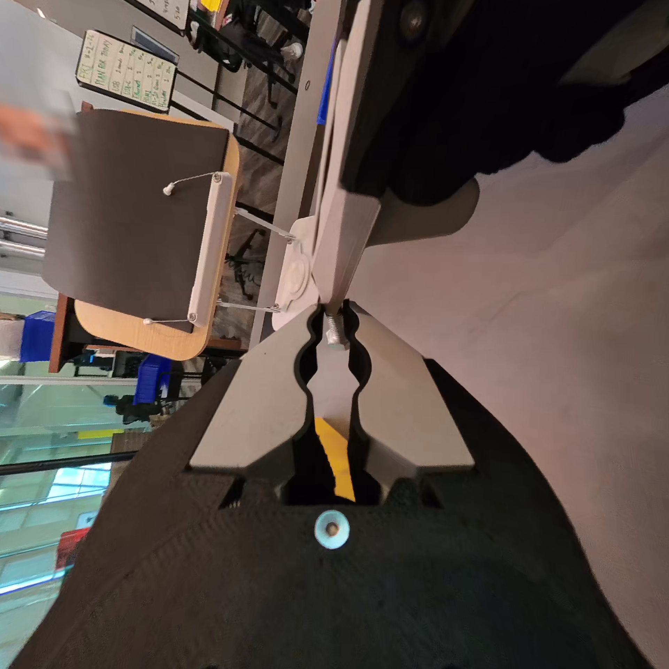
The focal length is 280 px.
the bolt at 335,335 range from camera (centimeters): 14
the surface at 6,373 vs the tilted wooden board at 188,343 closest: tilted wooden board at 188,343
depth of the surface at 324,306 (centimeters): 13
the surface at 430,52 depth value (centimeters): 6
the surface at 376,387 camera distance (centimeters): 8
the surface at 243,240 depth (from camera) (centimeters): 336
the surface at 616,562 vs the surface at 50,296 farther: surface at 50,296
